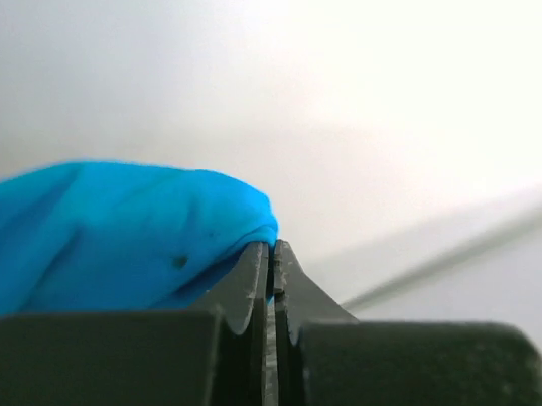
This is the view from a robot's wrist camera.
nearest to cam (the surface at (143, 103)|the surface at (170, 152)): the surface at (143, 103)
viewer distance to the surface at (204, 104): 36.2 cm
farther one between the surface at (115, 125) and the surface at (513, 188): the surface at (513, 188)
